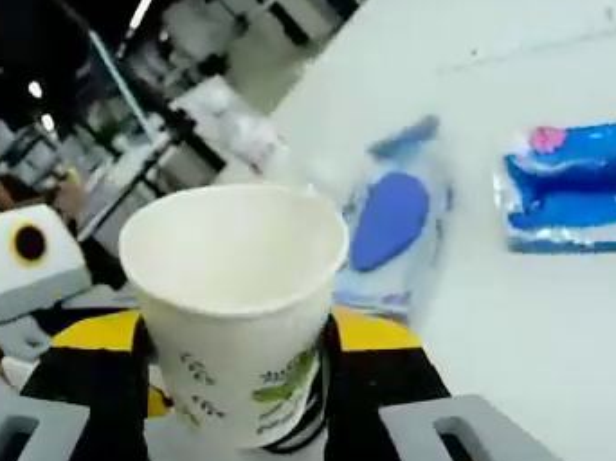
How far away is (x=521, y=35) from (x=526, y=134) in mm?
180

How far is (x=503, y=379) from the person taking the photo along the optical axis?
0.649 feet

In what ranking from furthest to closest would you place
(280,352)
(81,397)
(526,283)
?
(526,283) → (280,352) → (81,397)

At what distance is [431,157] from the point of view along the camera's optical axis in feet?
1.152

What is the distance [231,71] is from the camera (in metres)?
4.400

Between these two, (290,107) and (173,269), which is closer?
(173,269)

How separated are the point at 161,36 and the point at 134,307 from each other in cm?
520.7

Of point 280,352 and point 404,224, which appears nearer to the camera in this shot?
point 280,352

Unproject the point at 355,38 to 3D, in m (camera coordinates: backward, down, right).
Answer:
(-0.799, -0.431, 0.126)

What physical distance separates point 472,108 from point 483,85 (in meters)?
0.039

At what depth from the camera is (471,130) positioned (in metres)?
0.355

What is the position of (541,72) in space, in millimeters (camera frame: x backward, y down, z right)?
(-321, -141, 253)

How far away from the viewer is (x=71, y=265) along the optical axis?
0.200 meters

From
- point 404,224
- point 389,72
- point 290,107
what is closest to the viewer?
point 404,224

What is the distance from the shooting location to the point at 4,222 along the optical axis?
0.168 m

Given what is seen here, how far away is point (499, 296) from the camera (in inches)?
9.29

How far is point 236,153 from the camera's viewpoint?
1.441 ft

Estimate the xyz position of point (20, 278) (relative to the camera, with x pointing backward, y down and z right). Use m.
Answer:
(-0.169, 0.036, -0.155)

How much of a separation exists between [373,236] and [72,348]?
0.292 m

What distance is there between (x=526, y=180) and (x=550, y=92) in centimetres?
12.7

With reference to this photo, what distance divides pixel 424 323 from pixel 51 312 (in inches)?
9.56

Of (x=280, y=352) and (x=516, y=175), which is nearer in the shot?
(x=280, y=352)

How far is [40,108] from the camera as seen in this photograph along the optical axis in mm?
3300
